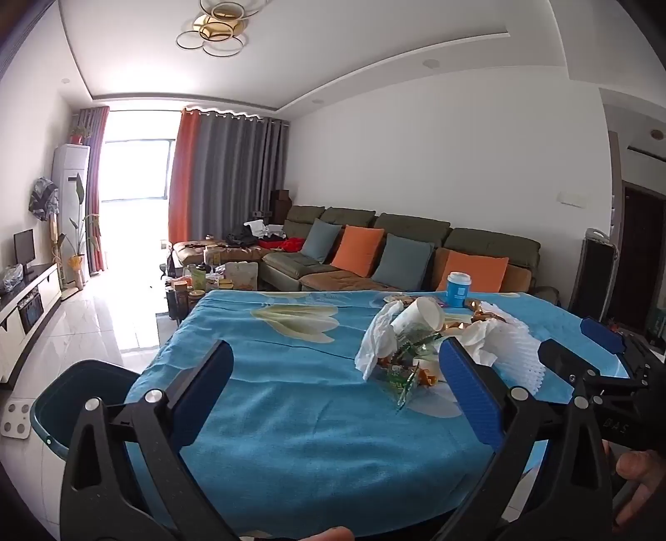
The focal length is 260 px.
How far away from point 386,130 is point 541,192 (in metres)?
1.725

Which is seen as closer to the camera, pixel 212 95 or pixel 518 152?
pixel 518 152

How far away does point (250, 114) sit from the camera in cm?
351.9

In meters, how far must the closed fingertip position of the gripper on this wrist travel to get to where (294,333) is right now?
0.262

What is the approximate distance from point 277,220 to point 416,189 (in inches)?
91.15

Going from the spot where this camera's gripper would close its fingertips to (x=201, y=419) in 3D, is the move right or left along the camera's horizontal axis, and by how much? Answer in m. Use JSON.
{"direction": "left", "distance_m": 0.046}

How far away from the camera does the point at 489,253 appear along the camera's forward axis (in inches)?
59.92

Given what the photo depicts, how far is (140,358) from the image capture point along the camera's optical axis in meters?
1.234

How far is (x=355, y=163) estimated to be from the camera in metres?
2.865

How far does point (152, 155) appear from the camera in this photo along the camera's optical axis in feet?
9.344

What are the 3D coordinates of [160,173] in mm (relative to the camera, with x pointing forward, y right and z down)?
(3033, -2643, -1447)

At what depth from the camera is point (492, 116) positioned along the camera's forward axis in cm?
154.2

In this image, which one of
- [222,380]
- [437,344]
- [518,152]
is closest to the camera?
[222,380]

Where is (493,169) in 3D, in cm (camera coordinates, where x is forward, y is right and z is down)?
(163.6, 126.4, -79.3)

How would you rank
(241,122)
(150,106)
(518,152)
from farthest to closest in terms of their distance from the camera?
(241,122) → (150,106) → (518,152)

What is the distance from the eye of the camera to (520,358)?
24.7 cm

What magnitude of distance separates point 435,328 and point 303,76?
125.57 inches

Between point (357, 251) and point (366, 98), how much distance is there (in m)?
1.999

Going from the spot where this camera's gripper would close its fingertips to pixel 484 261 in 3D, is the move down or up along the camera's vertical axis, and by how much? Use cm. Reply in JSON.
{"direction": "up", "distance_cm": 8.2}

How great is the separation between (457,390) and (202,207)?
4.072 m

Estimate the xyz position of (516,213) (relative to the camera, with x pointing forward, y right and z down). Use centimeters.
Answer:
(154.3, 136.8, -41.7)

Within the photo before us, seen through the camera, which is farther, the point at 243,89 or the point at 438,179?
the point at 243,89

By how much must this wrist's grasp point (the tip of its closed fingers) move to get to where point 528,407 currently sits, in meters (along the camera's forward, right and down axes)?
(-0.080, 0.057, 0.006)

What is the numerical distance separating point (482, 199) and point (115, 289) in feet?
12.613

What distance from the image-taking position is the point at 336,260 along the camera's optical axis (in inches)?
92.29

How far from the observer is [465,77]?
1.621 m

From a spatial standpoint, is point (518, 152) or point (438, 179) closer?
point (518, 152)
